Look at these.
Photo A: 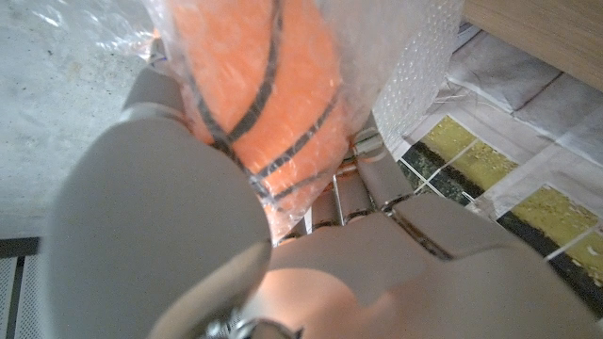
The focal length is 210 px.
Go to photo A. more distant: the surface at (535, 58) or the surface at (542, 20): The surface at (535, 58)
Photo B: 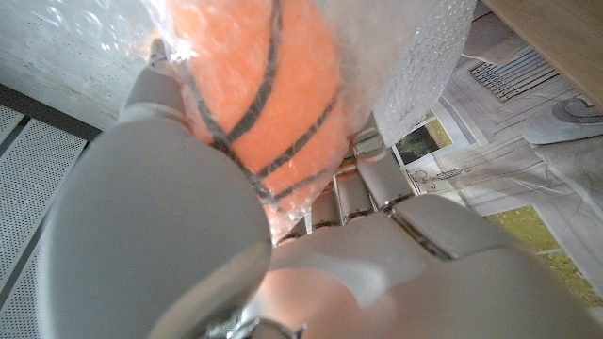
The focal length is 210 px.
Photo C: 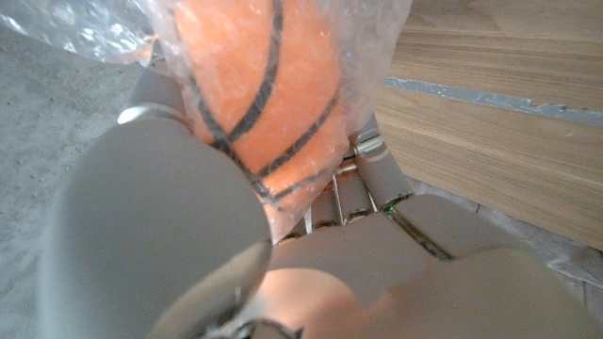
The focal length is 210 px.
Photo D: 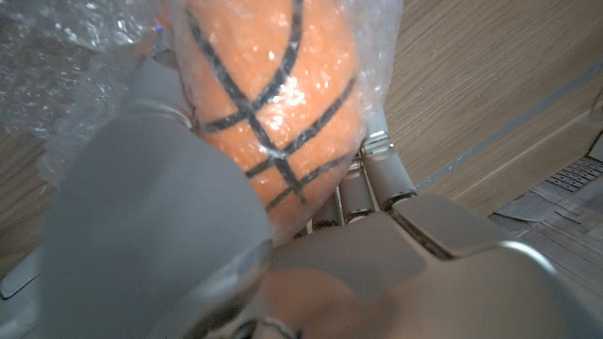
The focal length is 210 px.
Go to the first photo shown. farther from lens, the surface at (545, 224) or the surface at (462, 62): The surface at (462, 62)
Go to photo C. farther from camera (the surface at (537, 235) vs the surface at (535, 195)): The surface at (537, 235)
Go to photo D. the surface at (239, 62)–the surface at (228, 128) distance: 2cm
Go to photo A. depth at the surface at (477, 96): 43cm
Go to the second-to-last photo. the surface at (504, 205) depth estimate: 40cm
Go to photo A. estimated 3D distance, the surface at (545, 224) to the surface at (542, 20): 29cm
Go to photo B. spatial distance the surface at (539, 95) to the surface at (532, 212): 25cm
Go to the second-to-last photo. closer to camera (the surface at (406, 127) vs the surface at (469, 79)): The surface at (469, 79)
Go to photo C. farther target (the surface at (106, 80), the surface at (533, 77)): The surface at (106, 80)
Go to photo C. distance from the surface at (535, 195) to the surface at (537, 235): 11cm
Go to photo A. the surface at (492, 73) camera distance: 43cm
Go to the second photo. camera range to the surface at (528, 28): 46cm
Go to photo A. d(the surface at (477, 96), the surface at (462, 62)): 9cm
